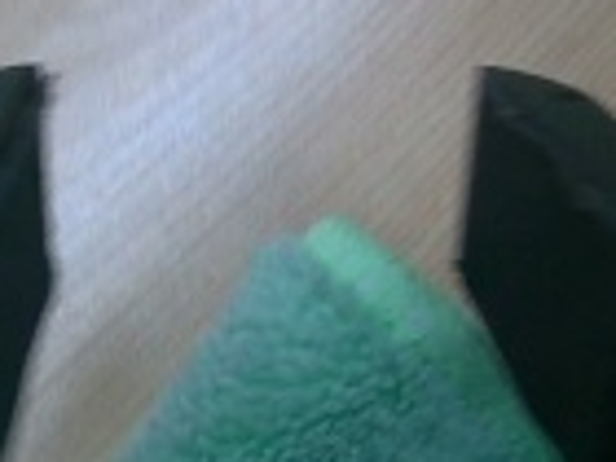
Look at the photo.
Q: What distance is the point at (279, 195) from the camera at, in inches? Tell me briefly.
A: Maybe 6.9 in.
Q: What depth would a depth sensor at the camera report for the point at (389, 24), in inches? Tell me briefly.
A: Approximately 7.3 in.
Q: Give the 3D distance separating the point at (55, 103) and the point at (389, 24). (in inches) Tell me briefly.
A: Somewhere around 2.6 in.
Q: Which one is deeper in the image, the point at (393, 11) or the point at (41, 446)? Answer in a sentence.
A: The point at (393, 11) is the more distant one.
